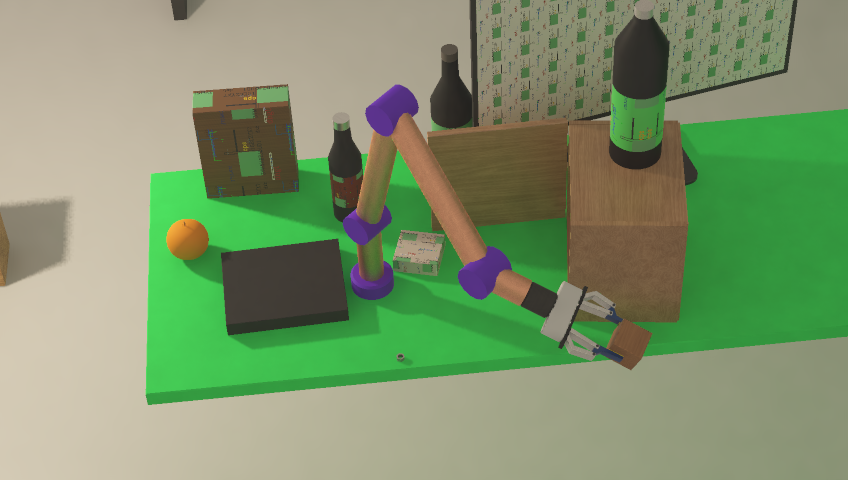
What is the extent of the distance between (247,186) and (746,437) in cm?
124.2

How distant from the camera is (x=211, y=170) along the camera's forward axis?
3216 millimetres

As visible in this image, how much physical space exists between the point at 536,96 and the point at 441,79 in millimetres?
173

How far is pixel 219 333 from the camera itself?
3031 mm

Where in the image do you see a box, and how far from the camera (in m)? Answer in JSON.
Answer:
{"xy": [246, 141], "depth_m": 3.171}

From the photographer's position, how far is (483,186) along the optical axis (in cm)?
311.4

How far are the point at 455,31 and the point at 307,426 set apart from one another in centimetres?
138.5

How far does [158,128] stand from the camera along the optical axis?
4510 mm

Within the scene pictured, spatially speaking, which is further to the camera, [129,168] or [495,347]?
[129,168]

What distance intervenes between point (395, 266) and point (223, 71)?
66.89 inches

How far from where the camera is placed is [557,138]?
10.009 feet

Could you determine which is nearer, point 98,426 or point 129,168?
point 98,426

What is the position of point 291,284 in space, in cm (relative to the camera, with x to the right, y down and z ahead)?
(-23.2, 7.8, 306.6)

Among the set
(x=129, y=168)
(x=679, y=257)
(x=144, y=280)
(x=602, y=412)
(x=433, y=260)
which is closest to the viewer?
(x=679, y=257)

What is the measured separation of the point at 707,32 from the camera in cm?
310.1

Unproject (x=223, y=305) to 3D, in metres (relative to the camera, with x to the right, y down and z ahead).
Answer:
(-0.352, 0.115, 3.076)

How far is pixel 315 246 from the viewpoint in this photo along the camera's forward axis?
3.129m

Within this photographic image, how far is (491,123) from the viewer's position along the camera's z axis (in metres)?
3.092
